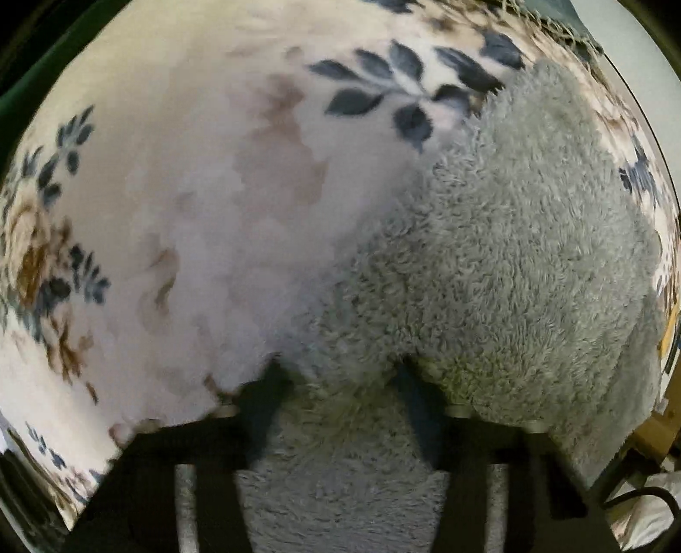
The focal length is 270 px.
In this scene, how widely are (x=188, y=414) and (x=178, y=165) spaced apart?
135mm

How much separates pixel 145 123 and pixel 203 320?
0.126 m

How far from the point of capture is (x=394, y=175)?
0.397ft

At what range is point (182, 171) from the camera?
11.2 centimetres

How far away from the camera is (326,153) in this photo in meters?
0.118

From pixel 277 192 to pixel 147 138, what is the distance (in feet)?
0.308

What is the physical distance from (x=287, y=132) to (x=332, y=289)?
0.081 metres

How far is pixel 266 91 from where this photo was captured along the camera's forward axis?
0.114m

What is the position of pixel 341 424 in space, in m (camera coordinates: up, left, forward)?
(-0.075, 0.000, 0.120)

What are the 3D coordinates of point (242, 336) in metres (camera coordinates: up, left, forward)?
(-0.028, 0.046, 0.118)

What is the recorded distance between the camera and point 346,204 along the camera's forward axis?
0.393 ft

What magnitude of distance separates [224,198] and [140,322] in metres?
0.081

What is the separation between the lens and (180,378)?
0.116m

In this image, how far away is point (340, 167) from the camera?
119 mm

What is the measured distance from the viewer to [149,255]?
0.369 feet

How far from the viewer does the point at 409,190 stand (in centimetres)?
12.2

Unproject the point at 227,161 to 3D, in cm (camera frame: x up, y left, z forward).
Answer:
(5.7, 5.6, 11.4)

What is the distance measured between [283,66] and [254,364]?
6.41 inches
